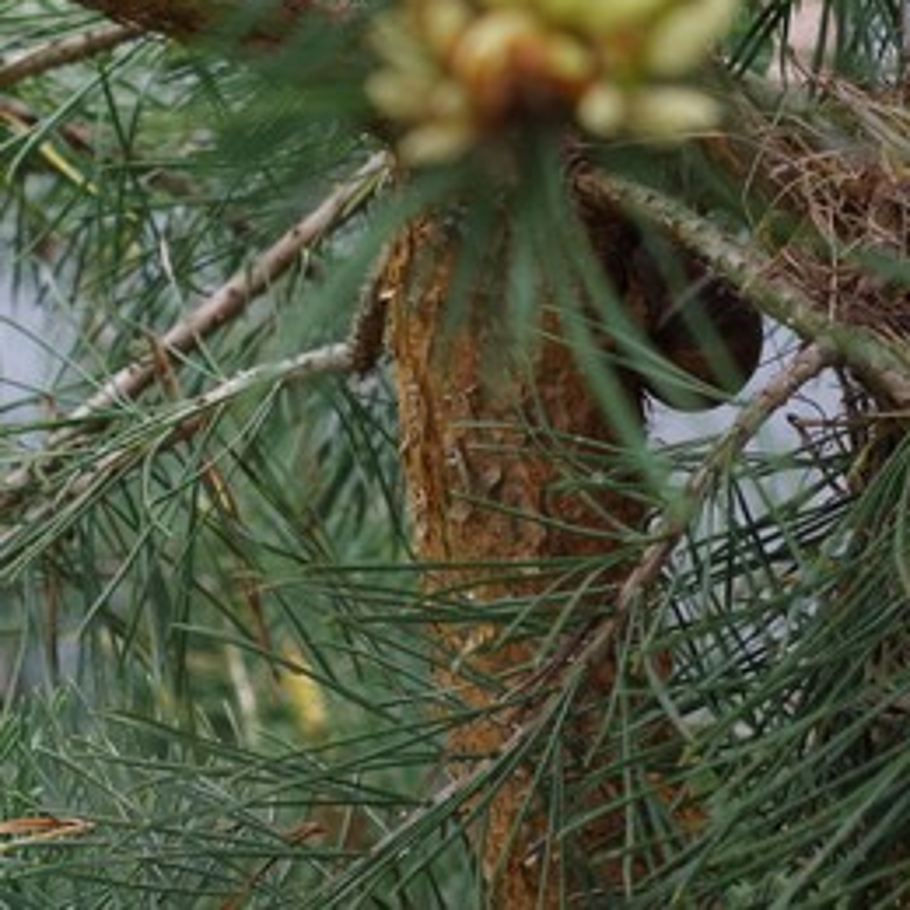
Would the tree trunk at column 505, row 540 make it through a 1.4 centimeters-wide passage?
No
i need the depth for the tree trunk at column 505, row 540
Roughly 62.6 centimeters
How far away does the twig at column 848, row 355 sit from the point where this was shot?
Roughly 52.7 centimeters
